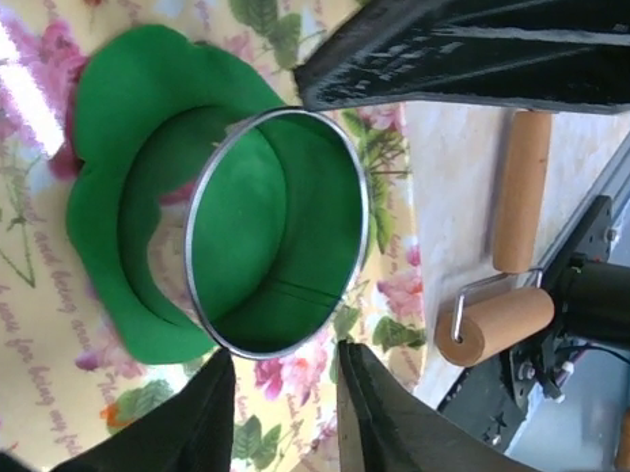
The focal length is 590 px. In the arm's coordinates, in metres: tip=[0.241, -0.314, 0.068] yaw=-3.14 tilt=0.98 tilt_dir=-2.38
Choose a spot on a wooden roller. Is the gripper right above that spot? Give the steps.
Wooden roller: pixel (501, 319)
Spot straight below the gripper: (210, 328)
Gap right in the image ≈ 0.209 m
Gap up in the image ≈ -0.047 m
Image right, in the arm's axes = (cos(yaw), sin(yaw)) = (cos(-3.14), sin(-3.14)) = (-1.000, -0.002)
Image up, in the arm's axes = (-sin(yaw), cos(yaw)) = (0.002, -1.000)
Move = gap right × image right + gap up × image up = 0.209 × (-1.000, -0.002) + (-0.047) × (0.002, -1.000) = (-0.209, 0.047) m
Target = tip + move = (0.241, -0.314) + (-0.209, 0.047) = (0.032, -0.267) m
Length of the move = √((-0.209)² + 0.047²) = 0.214 m
Lined up (within 0.02 m)? 0.214 ≥ 0.02, so no
